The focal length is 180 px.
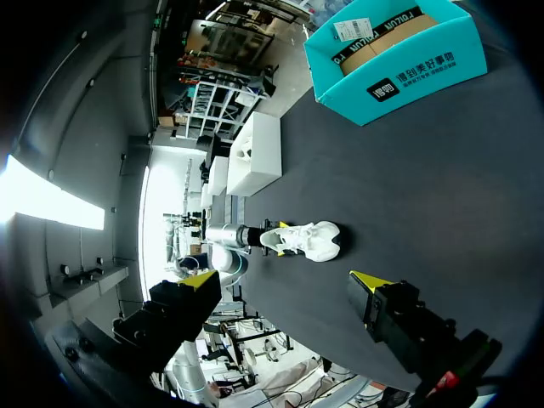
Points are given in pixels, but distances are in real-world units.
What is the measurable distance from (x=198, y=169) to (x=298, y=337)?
4.690m

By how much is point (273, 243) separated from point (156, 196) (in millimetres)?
4736

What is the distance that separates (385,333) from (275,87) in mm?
3561

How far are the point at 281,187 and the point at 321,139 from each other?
271 millimetres

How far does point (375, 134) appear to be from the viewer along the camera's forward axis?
1.195 ft

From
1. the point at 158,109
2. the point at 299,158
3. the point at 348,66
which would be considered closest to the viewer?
the point at 348,66

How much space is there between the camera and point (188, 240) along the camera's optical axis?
13.049 feet

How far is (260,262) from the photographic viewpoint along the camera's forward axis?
2.857 ft

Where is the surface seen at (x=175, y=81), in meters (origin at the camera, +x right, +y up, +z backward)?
(-2.091, 2.450, -2.267)

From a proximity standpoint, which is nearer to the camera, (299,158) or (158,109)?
(299,158)

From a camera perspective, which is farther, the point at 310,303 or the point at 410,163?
the point at 310,303

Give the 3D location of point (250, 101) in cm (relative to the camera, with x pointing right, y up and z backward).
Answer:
(-72.0, 224.6, -319.5)

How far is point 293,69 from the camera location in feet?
7.409

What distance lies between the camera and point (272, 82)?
2.912 metres

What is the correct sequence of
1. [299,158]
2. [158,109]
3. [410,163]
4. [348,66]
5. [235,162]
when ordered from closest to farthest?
[410,163], [348,66], [299,158], [235,162], [158,109]

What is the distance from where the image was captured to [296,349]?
5.680 feet

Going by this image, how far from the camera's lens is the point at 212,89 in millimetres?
2676

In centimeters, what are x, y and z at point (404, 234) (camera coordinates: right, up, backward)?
(24.0, -5.0, -29.9)

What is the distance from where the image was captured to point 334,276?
1.487ft

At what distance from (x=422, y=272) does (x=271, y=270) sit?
0.627 meters

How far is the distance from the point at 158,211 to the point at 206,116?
8.896ft

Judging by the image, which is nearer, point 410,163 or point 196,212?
point 410,163

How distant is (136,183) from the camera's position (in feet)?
11.656
